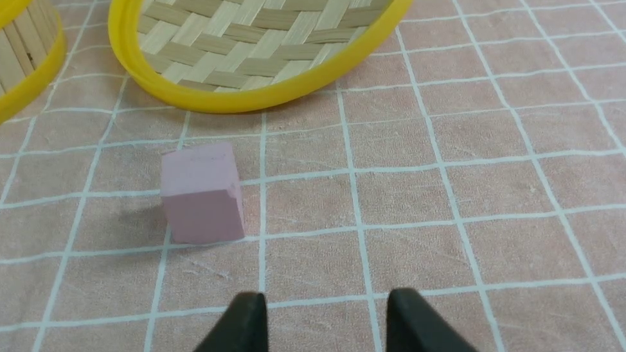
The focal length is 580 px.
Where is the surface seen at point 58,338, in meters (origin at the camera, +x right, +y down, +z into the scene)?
(-0.110, 0.070, 0.250)

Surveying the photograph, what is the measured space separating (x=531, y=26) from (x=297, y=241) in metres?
0.247

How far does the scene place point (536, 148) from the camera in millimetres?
318

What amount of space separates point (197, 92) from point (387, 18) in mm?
124

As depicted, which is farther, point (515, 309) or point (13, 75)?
point (13, 75)

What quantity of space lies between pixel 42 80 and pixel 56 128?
0.169 ft

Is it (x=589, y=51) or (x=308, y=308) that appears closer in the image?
(x=308, y=308)

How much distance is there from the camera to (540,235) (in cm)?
27.4

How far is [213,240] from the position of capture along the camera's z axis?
11.15 inches

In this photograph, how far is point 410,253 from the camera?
271 millimetres

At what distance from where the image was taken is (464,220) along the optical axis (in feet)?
0.931

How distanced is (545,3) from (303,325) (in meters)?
0.319

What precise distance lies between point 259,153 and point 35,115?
0.157 meters

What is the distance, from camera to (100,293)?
0.266 m

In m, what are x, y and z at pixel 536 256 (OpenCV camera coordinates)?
(0.100, 0.036, 0.265)

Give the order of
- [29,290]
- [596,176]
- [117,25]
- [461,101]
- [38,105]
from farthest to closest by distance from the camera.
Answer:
[117,25]
[38,105]
[461,101]
[596,176]
[29,290]

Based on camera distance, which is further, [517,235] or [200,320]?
[517,235]

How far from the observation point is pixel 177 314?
25.5 centimetres

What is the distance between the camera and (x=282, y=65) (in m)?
0.374

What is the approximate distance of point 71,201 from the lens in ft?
1.026

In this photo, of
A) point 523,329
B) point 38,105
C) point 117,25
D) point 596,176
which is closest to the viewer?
point 523,329

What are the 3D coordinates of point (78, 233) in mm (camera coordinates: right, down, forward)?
(-119, 29, 295)

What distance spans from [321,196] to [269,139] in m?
0.059
